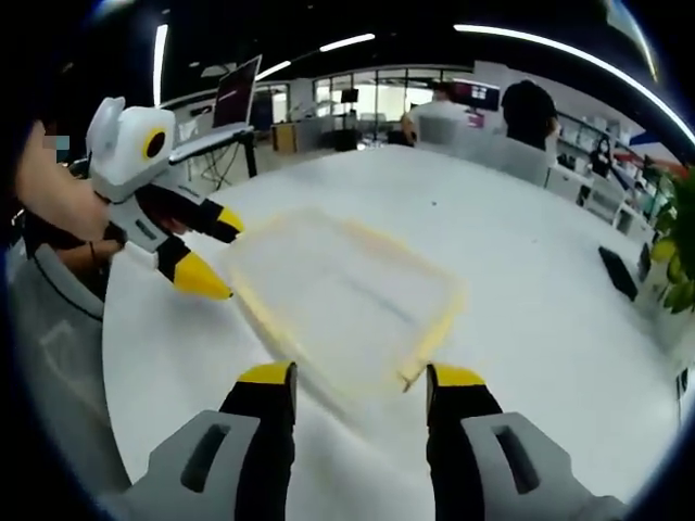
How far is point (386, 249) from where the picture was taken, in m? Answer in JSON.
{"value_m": 0.291}
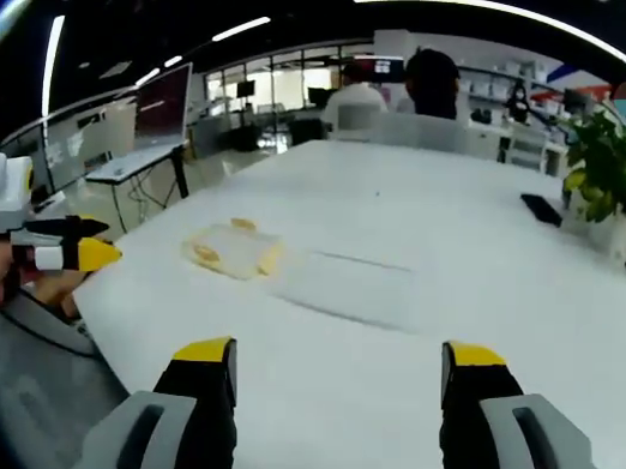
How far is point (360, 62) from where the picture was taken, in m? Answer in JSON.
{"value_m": 2.716}
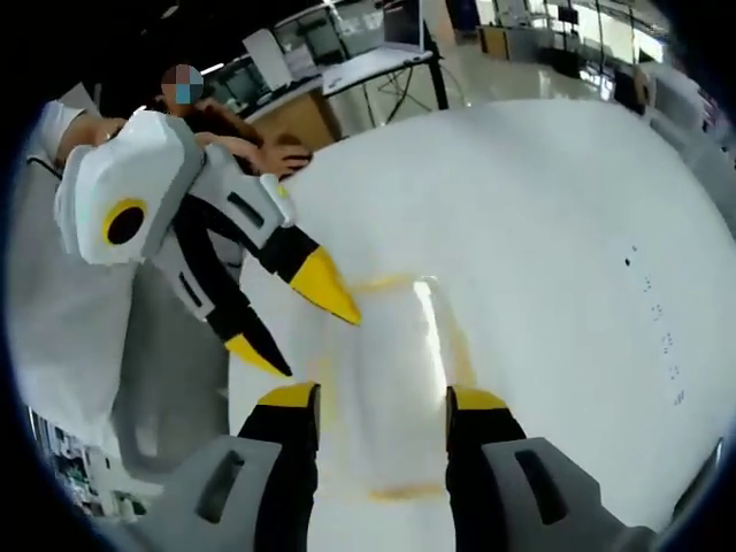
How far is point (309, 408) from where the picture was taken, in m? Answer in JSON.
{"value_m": 0.082}
